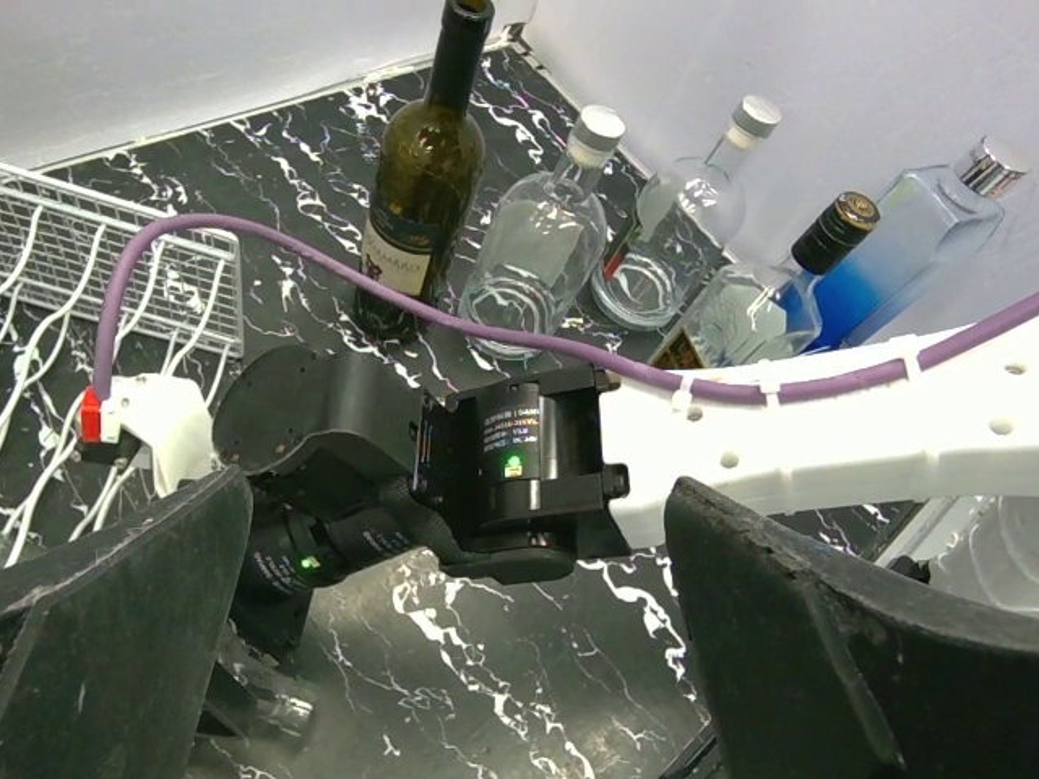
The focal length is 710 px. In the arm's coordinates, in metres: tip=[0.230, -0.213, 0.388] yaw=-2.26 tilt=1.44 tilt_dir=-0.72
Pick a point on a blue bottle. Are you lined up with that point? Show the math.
Blue bottle: pixel (942, 210)
Going straight down, the gripper lands at: (310, 716)
Offset right in the picture ≈ 0.343 m
Offset up in the picture ≈ 0.271 m
Picture right, in the arm's axes = (cos(yaw), sin(yaw)) = (cos(-2.26), sin(-2.26)) = (-0.636, -0.772)
Picture up, in the arm's axes = (-sin(yaw), cos(yaw)) = (0.772, -0.636)
Move = offset right × picture right + offset up × picture up = 0.343 × (-0.636, -0.772) + 0.271 × (0.772, -0.636) = (-0.009, -0.437) m
Goal = tip + move = (0.230, -0.213) + (-0.009, -0.437) = (0.221, -0.650) m
Length of the move = √((-0.009)² + (-0.437)²) = 0.437 m
Lined up (within 0.02 m)? 0.437 ≥ 0.02, so no
